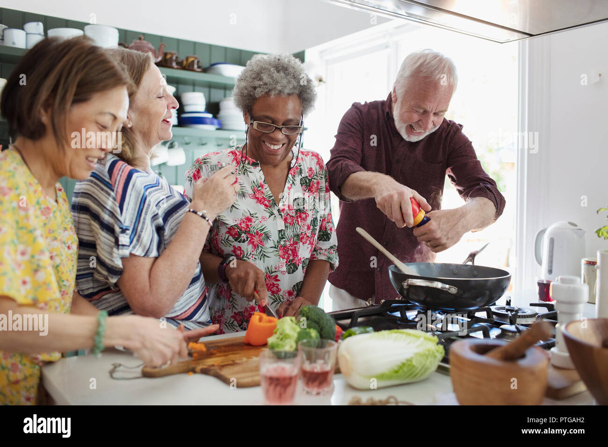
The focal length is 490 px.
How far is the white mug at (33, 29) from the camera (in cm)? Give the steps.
Edge pixels: (23, 28), (44, 28)
True size: about 12.3 cm
Size in pixels = 44 - 23 = 21 px
Distance = focal length * true size / size in pixels = 490 * 12.3 / 21 = 287.0 cm
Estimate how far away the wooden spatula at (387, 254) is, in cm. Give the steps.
Edge pixels: (356, 228), (414, 275)
True size: about 23.4 cm
Size in pixels = sqrt((414 - 356)^2 + (275 - 228)^2) = 75 px
Distance = focal length * true size / size in pixels = 490 * 23.4 / 75 = 152.9 cm
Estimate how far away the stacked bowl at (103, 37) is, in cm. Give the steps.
Edge pixels: (84, 33), (119, 36)
True size: about 21.1 cm
Size in pixels = sqrt((119 - 84)^2 + (36 - 33)^2) = 35 px
Distance = focal length * true size / size in pixels = 490 * 21.1 / 35 = 295.4 cm
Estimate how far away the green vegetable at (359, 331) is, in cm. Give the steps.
Edge pixels: (342, 337), (373, 328)
True size: about 7.3 cm
Size in pixels = sqrt((373 - 342)^2 + (337 - 328)^2) = 32 px
Distance = focal length * true size / size in pixels = 490 * 7.3 / 32 = 111.8 cm
